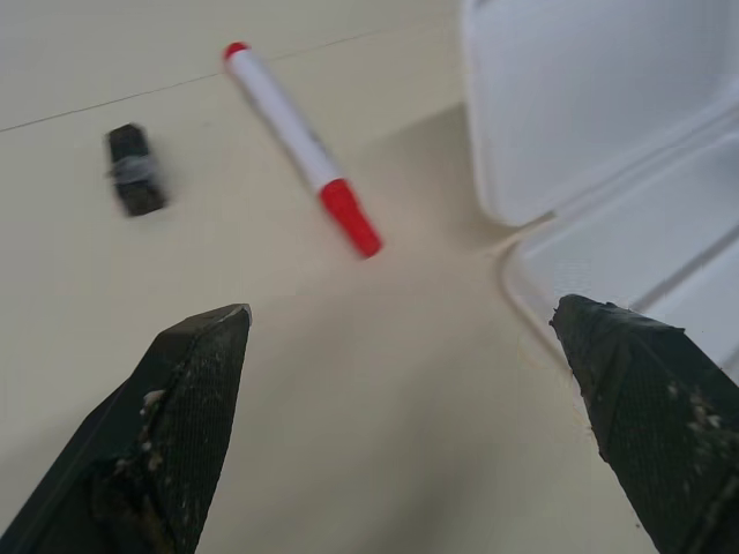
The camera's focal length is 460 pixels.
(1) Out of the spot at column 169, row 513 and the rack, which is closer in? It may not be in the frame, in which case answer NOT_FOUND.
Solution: NOT_FOUND
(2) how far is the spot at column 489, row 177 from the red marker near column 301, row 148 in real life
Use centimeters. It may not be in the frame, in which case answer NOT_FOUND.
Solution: 8.7 centimetres
